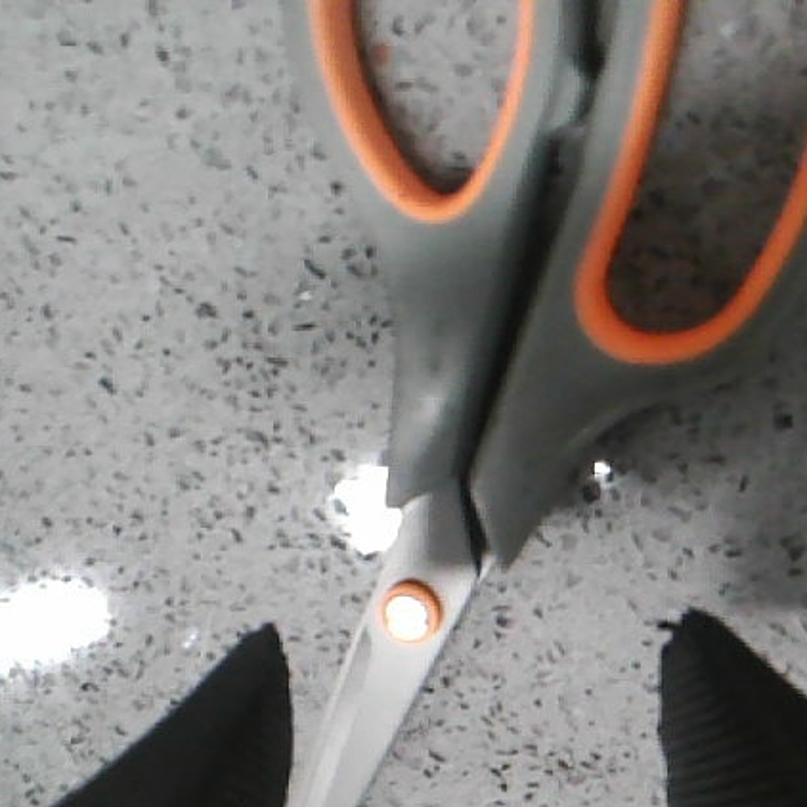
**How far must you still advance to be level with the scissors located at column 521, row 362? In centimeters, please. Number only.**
2.7

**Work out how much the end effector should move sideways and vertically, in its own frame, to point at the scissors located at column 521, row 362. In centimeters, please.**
right 0.5, up 3.5

